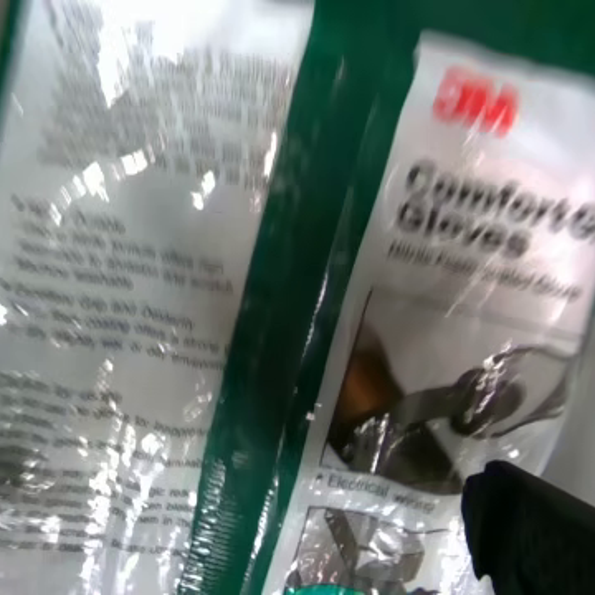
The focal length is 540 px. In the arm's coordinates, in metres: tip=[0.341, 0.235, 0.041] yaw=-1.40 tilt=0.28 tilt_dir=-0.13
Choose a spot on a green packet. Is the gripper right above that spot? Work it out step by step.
Green packet: pixel (473, 146)
Where the gripper would land: (207, 416)
Offset right in the image: about 0.056 m
Offset up in the image: about 0.062 m
Image right, in the arm's axes = (cos(yaw), sin(yaw)) = (cos(-1.40), sin(-1.40)) = (0.170, -0.985)
Image up, in the arm's axes = (-sin(yaw), cos(yaw)) = (0.985, 0.170)
Move = offset right * image right + offset up * image up = 0.056 * (0.170, -0.985) + 0.062 * (0.985, 0.170) = (0.071, -0.045) m
Goal = tip + move = (0.341, 0.235) + (0.071, -0.045) = (0.412, 0.190) m
Distance to move = sqrt(0.071^2 + (-0.045)^2) = 0.084 m
Lined up (within 0.02 m)? 0.084 >= 0.02, so no
